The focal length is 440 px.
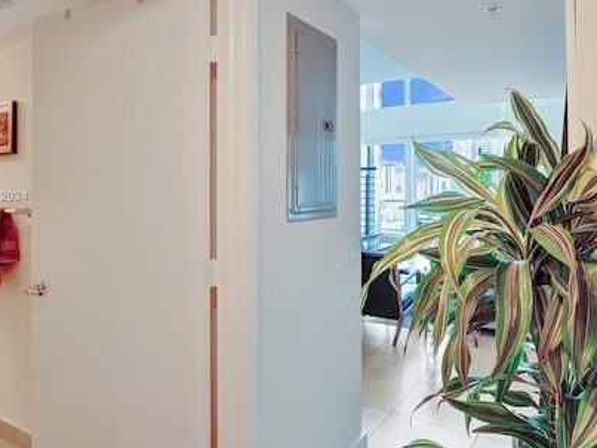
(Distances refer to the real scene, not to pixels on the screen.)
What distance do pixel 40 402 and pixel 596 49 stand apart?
7.58 feet

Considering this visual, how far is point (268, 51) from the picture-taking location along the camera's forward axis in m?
1.59

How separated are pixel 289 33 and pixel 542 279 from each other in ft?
4.45

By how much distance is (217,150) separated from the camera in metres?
1.55

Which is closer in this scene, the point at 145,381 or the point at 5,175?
the point at 145,381

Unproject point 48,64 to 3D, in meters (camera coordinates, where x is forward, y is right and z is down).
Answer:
(1.81, -1.02, -0.66)

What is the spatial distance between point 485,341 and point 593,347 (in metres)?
3.92

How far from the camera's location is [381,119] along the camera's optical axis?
6.66m

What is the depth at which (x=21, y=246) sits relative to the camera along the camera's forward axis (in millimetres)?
2439

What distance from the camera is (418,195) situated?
6.47 meters

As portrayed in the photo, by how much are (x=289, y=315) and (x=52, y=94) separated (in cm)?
131

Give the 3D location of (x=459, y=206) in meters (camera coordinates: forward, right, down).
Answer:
(0.77, 0.28, -0.03)

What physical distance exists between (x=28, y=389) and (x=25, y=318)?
0.37 metres

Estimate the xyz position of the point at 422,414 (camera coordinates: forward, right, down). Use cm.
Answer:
(287, 79, 120)

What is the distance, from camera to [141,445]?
5.51 feet

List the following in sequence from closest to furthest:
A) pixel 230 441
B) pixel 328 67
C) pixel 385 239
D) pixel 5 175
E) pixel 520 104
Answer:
1. pixel 520 104
2. pixel 230 441
3. pixel 328 67
4. pixel 5 175
5. pixel 385 239

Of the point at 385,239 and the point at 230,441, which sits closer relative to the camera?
the point at 230,441

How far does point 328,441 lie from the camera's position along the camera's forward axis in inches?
81.1

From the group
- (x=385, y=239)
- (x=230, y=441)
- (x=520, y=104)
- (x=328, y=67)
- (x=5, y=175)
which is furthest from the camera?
(x=385, y=239)

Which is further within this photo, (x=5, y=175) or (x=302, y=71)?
(x=5, y=175)

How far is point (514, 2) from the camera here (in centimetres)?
204

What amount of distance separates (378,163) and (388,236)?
1.15m

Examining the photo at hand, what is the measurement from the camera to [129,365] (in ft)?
5.53
